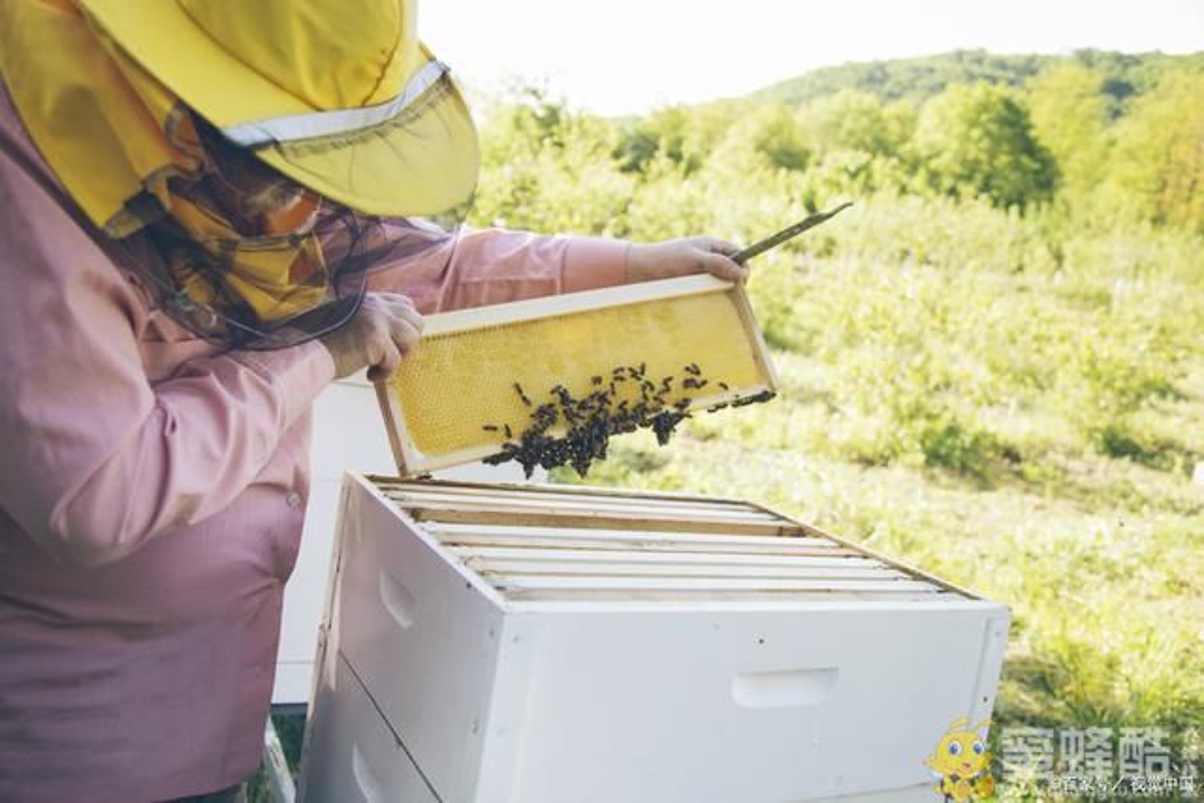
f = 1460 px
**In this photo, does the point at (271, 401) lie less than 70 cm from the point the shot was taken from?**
no

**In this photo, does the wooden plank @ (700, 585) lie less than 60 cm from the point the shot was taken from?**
no

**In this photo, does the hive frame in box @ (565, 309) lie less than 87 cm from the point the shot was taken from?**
no

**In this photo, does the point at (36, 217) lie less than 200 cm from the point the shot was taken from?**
yes

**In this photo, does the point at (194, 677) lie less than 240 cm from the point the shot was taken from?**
yes

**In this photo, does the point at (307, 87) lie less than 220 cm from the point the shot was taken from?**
yes

